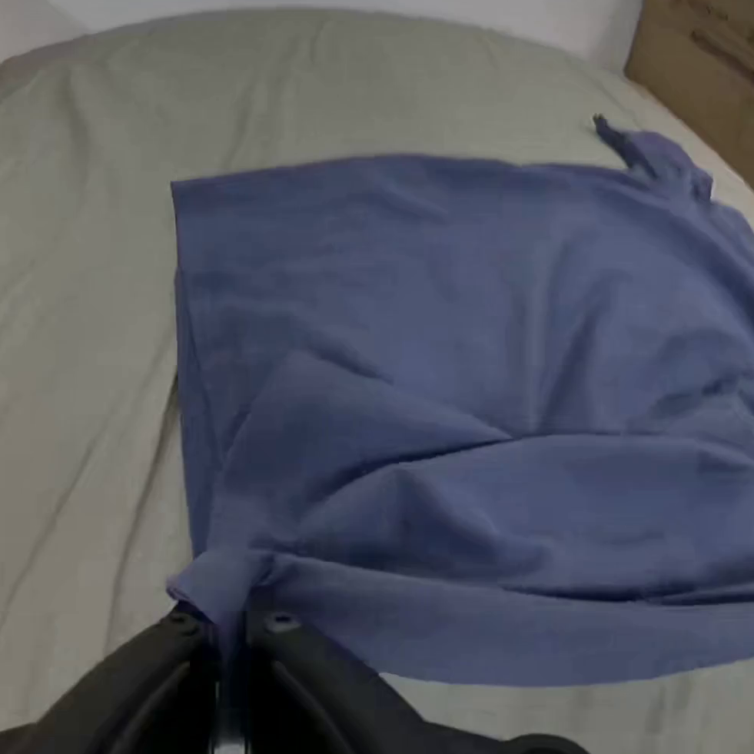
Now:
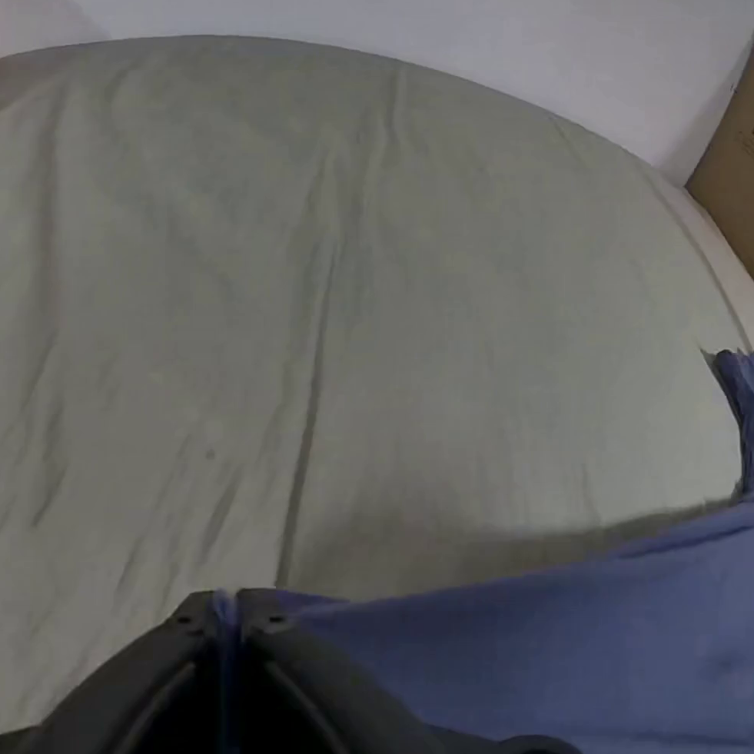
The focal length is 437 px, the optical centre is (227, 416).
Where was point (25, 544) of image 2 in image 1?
[84, 225]
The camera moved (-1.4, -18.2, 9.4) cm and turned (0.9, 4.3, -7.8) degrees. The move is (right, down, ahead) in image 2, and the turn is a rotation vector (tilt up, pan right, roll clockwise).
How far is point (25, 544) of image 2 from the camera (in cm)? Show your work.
Same point in image 1: (84, 225)
Lens distortion: too large to triangulate
Estimated depth ~ 15.6 cm
